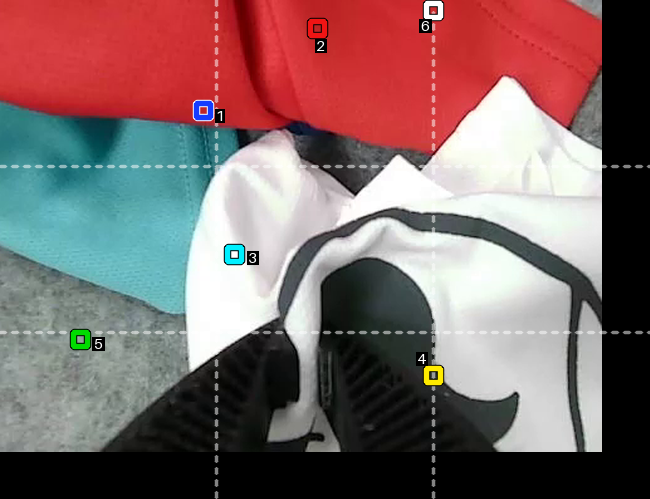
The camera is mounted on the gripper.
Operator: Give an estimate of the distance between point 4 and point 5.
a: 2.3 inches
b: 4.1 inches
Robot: b
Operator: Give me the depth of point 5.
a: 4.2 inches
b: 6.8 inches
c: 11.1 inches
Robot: b
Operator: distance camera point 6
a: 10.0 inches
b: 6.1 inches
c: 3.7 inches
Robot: b
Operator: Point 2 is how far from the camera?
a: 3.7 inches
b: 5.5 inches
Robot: b
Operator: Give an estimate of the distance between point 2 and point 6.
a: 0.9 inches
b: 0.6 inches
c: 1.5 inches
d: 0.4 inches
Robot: c
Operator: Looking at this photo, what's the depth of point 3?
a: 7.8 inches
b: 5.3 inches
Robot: b
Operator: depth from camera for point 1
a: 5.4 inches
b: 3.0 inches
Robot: a
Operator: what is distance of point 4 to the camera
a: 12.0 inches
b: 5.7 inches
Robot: b
